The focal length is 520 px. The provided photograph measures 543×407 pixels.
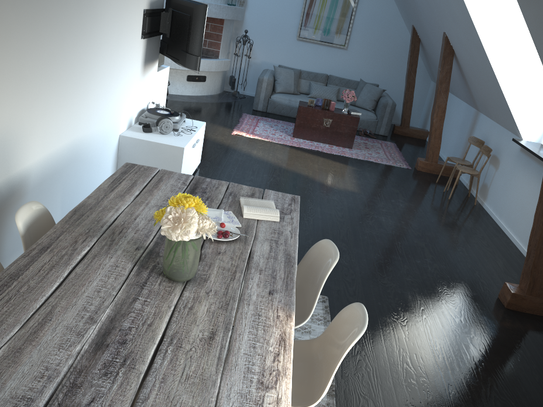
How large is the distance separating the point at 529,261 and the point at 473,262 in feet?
2.61

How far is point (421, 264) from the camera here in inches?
180

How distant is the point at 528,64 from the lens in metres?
5.46

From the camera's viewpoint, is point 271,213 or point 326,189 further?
point 326,189

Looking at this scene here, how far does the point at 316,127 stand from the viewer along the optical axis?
778 centimetres

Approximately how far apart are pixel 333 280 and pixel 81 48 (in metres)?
2.46

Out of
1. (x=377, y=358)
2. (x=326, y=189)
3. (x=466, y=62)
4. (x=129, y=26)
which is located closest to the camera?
(x=377, y=358)

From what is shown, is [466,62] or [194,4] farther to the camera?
[466,62]

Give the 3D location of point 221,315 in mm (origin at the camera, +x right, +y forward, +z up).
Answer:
(-189, 1950, -423)

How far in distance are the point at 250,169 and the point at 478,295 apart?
114 inches

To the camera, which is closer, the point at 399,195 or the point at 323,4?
the point at 399,195

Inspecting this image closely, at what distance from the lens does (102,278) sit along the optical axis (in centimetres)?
203

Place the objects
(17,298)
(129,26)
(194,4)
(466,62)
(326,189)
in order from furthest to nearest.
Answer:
(466,62) → (326,189) → (194,4) → (129,26) → (17,298)

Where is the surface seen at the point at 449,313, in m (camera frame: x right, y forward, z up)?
(1.32, 3.87, -0.81)

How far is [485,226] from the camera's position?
5781mm

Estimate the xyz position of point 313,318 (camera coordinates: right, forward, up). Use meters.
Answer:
(0.28, 3.44, -0.77)

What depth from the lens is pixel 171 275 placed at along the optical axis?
2.07 meters

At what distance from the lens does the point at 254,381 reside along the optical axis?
5.43 ft

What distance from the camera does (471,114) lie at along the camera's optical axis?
7.51 m

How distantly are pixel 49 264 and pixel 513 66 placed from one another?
16.8 ft

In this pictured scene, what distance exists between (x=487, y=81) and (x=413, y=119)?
4.34 metres

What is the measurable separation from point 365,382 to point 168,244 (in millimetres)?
1576

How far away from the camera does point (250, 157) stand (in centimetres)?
655
